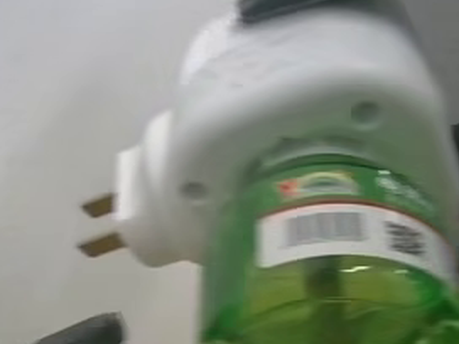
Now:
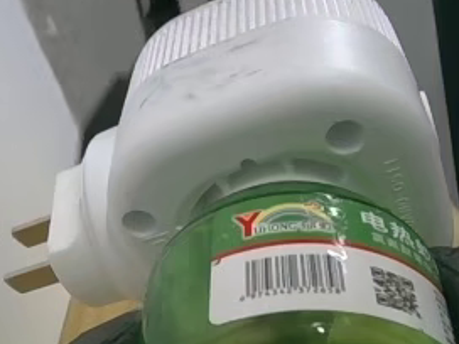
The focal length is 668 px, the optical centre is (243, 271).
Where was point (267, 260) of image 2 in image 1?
moved
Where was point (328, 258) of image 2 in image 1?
moved
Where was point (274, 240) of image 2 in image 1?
moved
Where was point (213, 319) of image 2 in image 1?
moved
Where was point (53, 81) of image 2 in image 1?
hidden
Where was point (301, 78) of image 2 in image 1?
moved
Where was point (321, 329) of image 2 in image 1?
moved
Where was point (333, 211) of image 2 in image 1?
moved
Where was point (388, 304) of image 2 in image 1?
moved
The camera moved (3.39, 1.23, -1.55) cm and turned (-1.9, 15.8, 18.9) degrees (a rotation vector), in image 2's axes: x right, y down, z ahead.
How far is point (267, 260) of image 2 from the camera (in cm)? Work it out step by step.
Same point in image 1: it moved, so can't triangulate
Depth by eye: about 7.6 cm
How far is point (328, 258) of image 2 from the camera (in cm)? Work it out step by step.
Same point in image 1: it moved, so can't triangulate
Depth by eye: about 7.6 cm
